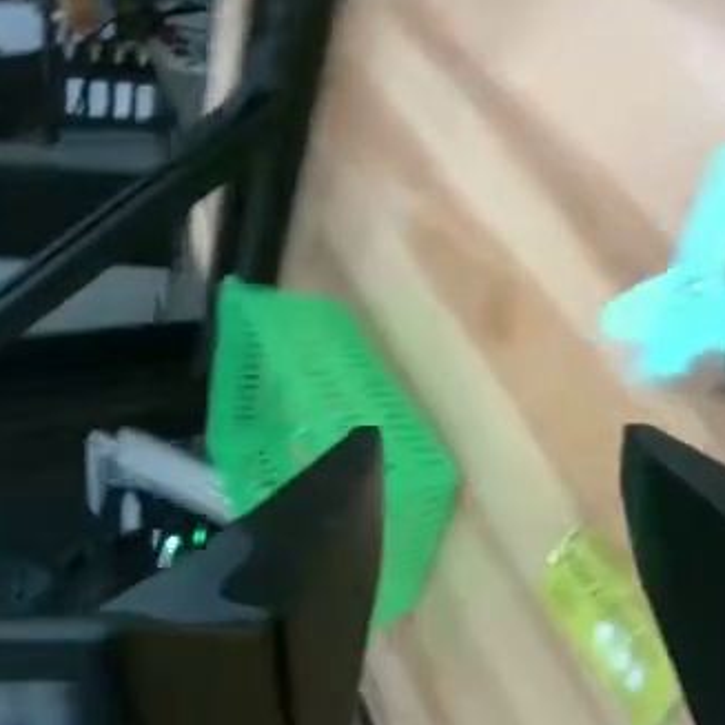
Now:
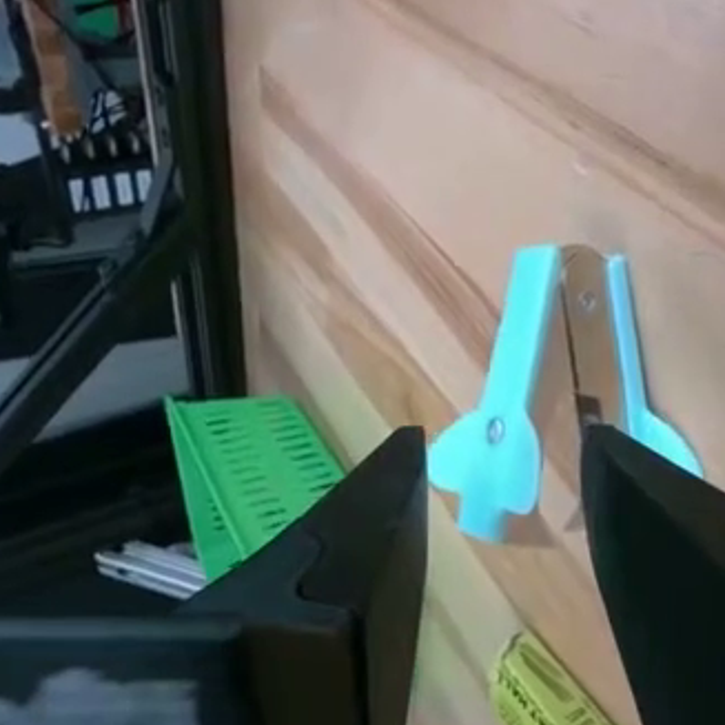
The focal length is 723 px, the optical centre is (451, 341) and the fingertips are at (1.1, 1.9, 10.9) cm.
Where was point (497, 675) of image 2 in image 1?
[559, 557]
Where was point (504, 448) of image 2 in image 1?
[701, 305]
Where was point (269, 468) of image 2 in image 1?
[315, 362]
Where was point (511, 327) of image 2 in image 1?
[715, 208]
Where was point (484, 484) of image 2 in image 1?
[675, 334]
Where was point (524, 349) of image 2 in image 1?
out of view
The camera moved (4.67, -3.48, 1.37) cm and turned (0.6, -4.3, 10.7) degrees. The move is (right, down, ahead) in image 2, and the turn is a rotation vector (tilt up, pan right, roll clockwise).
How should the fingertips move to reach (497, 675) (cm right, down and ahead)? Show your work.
Same point in image 1: (559, 557)
Lens distortion: small
Without the rotation = (559, 557) rotated by (-0.6, 4.3, -10.7) degrees = (655, 539)
Parallax in x = 655 − 497 = 158 px
Pixels from centre = 655 − 451 = 204 px
Depth = (focal length × move right − pixels from centre × move ahead) / parallax = (723 × 4.67 − 204 × 1.37) / 158 = (3376.41 − 279.48) / 158 = 3096.93 / 158 = 19.6 cm
Right of the camera = (x − centre x) × depth / focal length = (497 − 451) × 19.6 / 723 = 1.2 cm
Down from the camera = (y − centre y) × depth / focal length = (675 − 341) × 19.6 / 723 = 9.1 cm
Offset = (right, down, depth) − fingertips = (1.2, 9.1, 19.6) − (1.1, 1.9, 10.9) = (0.1, 7.2, 8.7) cm
Between the fingers? no
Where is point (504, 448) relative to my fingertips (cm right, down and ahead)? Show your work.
Same point in image 1: (701, 305)
Lens distortion: small
Without the rotation = (701, 305) rotated by (-0.6, 4.3, -10.7) degrees = (752, 259)
Parallax in x = 752 − 504 = 248 px
Pixels from centre = 752 − 451 = 301 px
Depth = (focal length × move right − pixels from centre × move ahead) / parallax = (723 × 4.67 − 301 × 1.37) / 248 = (3376.41 − 412.37) / 248 = 2964.04 / 248 = 12.0 cm
Right of the camera = (x − centre x) × depth / focal length = (504 − 451) × 12.0 / 723 = 0.9 cm
Down from the camera = (y − centre y) × depth / focal length = (448 − 341) × 12.0 / 723 = 1.8 cm
Offset = (right, down, depth) − fingertips = (0.9, 1.8, 12.0) − (1.1, 1.9, 10.9) = (-0.2, -0.1, 1.1) cm
Between the fingers? maybe
